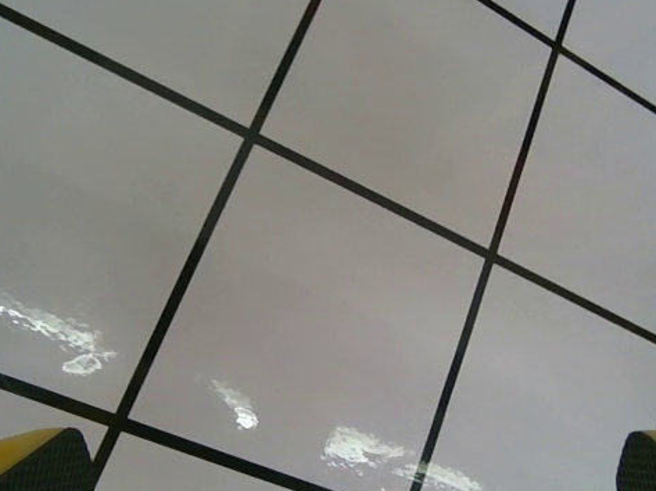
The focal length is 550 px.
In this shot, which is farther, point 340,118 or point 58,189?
point 340,118

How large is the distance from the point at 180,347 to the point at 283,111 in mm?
87

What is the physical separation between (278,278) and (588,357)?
12.9 cm

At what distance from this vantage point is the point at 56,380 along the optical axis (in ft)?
0.527

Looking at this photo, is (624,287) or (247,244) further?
(624,287)

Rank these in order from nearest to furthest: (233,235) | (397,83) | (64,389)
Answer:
(64,389) → (233,235) → (397,83)

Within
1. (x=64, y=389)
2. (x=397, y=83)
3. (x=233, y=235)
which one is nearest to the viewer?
(x=64, y=389)

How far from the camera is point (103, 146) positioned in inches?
6.87

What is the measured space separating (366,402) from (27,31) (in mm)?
161

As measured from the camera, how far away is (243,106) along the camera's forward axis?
190mm

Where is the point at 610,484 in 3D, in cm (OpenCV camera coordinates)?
(11.1, 9.4, 20.8)

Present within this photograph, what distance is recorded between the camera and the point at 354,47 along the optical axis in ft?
0.673

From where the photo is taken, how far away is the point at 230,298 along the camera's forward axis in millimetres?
178

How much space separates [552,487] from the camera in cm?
20.1

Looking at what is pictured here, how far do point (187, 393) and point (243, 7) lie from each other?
132 mm

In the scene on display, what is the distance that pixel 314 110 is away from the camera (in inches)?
7.74

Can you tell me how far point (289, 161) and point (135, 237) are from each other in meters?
0.057

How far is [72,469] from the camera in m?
0.090

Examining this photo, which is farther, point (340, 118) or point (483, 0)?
point (483, 0)

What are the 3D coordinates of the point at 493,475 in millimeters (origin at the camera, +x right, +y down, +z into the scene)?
(60, 83, 195)

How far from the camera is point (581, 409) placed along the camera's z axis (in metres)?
0.209

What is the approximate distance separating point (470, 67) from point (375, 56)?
41 millimetres

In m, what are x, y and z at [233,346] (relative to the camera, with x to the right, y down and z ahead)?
(-0.030, 0.032, 0.176)
